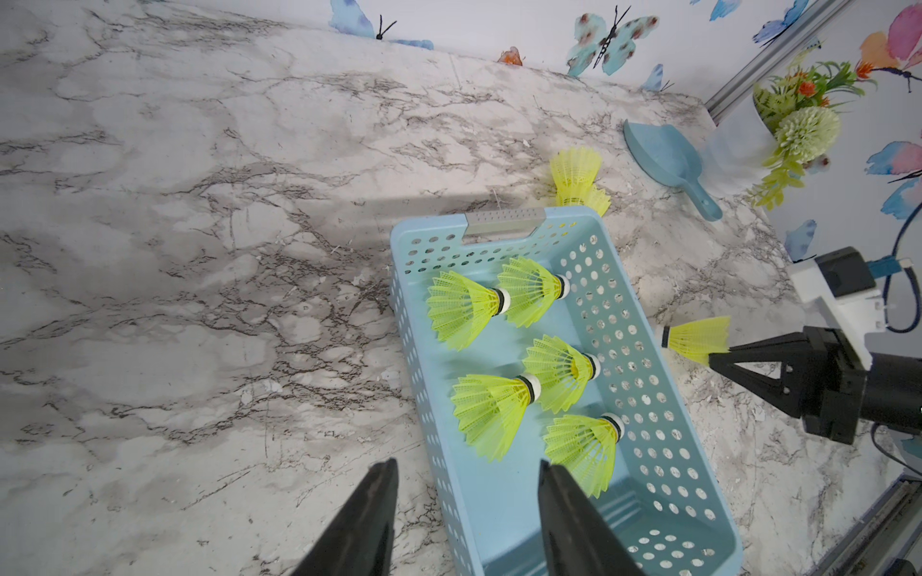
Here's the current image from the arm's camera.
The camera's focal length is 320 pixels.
Between saying the pale blue storage box near (x=664, y=509) is on the photo's right and saying it is on the photo's left, which is accurate, the first or the second?
Answer:
The first
Which image half, right or left, should the arm drop a lid in so it is on the other side from the part of the pale blue storage box near (x=664, y=509)?
Answer:
Left
